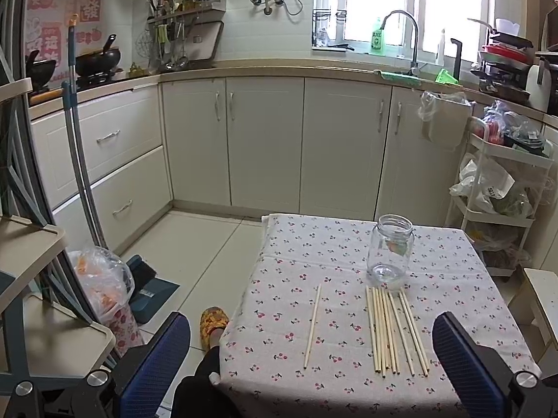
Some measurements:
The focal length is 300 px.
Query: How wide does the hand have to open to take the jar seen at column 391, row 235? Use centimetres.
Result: Something like 8.0 centimetres.
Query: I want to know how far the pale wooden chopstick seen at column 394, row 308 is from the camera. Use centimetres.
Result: The depth is 51.9 centimetres.
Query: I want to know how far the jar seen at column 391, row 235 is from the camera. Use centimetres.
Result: It's about 53.3 centimetres away.
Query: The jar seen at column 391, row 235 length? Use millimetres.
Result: It's about 134 millimetres long.
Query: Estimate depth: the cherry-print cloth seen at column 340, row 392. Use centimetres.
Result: Looks like 36.9 centimetres.
